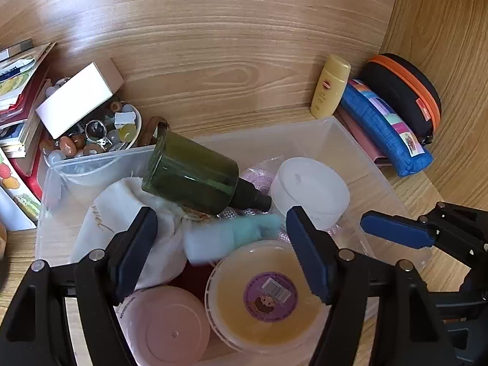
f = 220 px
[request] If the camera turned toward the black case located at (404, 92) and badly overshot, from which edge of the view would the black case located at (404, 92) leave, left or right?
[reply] Left
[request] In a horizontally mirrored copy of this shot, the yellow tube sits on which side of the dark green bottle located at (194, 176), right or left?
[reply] Left
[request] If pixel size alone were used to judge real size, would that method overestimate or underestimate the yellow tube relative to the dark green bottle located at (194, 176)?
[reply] Underestimate
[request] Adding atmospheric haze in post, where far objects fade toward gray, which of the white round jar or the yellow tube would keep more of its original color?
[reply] The white round jar
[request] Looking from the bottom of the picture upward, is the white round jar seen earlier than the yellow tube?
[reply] Yes
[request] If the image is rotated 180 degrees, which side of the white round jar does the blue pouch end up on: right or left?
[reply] Left
